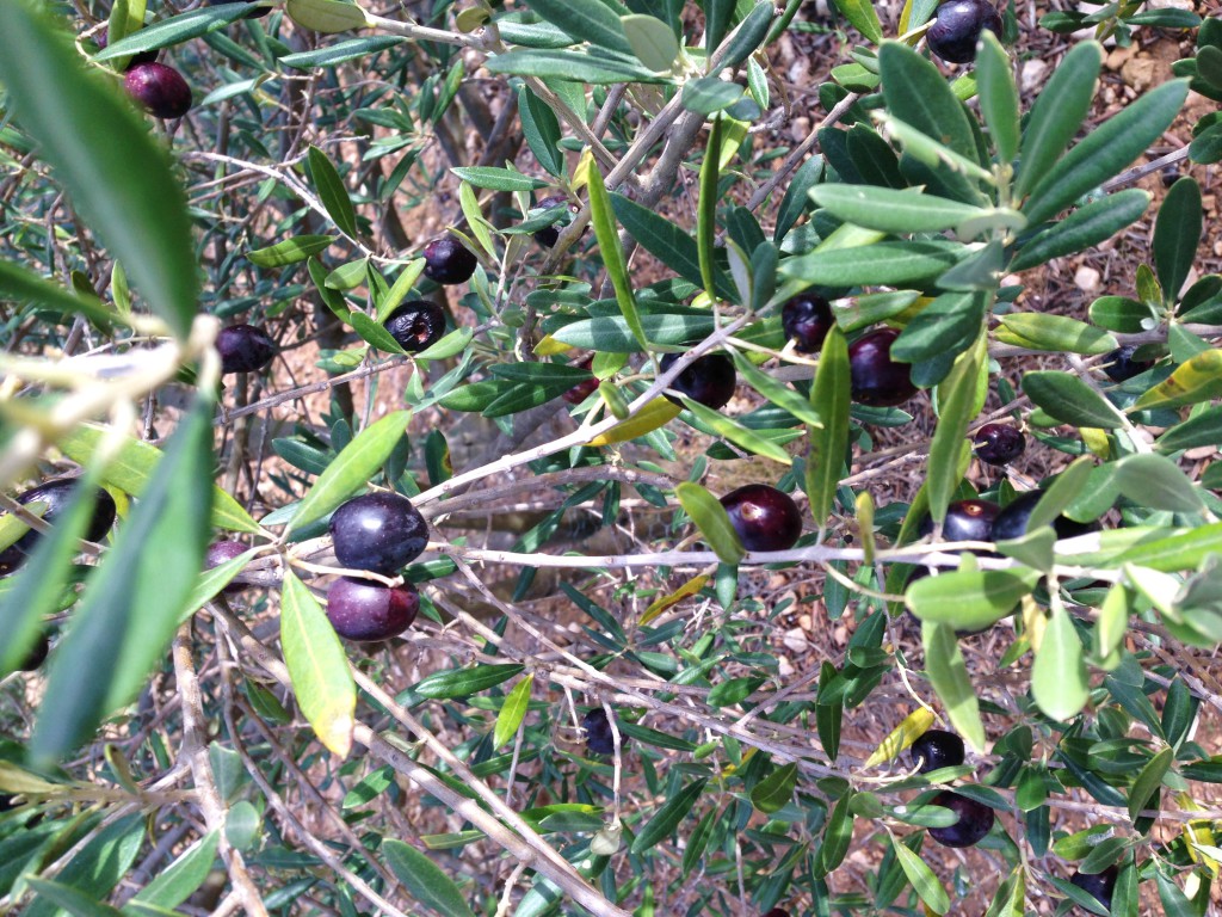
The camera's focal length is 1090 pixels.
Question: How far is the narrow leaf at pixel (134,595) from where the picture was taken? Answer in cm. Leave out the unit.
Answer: 13.6

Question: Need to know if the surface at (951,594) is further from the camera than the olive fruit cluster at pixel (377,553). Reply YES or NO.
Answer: NO.

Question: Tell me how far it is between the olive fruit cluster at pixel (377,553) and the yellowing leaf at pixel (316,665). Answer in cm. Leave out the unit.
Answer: 3.2

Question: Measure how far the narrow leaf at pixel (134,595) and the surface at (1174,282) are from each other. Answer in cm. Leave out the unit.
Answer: 23.4

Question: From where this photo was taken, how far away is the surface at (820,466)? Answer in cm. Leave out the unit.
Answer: 21.9

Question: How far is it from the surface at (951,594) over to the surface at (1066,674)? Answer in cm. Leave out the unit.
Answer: 2.2

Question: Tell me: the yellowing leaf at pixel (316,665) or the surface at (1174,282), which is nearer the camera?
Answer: yellowing leaf at pixel (316,665)

